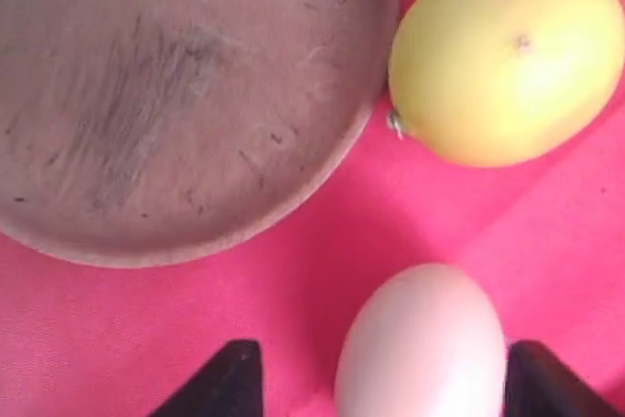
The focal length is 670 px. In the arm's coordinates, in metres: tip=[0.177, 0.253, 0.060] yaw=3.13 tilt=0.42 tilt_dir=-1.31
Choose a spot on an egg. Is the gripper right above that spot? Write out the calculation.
Egg: at (420, 379)
Spot straight below the gripper: (403, 355)
Error right in the picture ≈ 0.004 m
Error up in the picture ≈ -0.005 m
Picture right, in the arm's axes = (cos(yaw), sin(yaw)) = (cos(3.13), sin(3.13)) = (-1.000, 0.012)
Picture up, in the arm's axes = (-sin(yaw), cos(yaw)) = (-0.012, -1.000)
Move = error right × picture right + error up × picture up = 0.004 × (-1.000, 0.012) + (-0.005) × (-0.012, -1.000) = (-0.004, 0.005) m
Target = tip + move = (0.177, 0.253) + (-0.004, 0.005) = (0.173, 0.258) m
Length of the move = √((-0.004)² + 0.005²) = 0.006 m
Lined up (within 0.02 m)? 0.006 < 0.02, so yes
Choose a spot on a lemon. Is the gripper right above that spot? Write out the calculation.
Lemon: at (507, 51)
Spot straight below the gripper: (403, 355)
Error right in the picture ≈ 0.022 m
Error up in the picture ≈ 0.070 m
Picture right, in the arm's axes = (cos(yaw), sin(yaw)) = (cos(3.13), sin(3.13)) = (-1.000, 0.012)
Picture up, in the arm's axes = (-sin(yaw), cos(yaw)) = (-0.012, -1.000)
Move = error right × picture right + error up × picture up = 0.022 × (-1.000, 0.012) + 0.070 × (-0.012, -1.000) = (-0.023, -0.070) m
Target = tip + move = (0.177, 0.253) + (-0.023, -0.070) = (0.154, 0.183) m
Length of the move = √((-0.023)² + (-0.070)²) = 0.074 m
Lined up (within 0.02 m)? 0.074 ≥ 0.02, so no
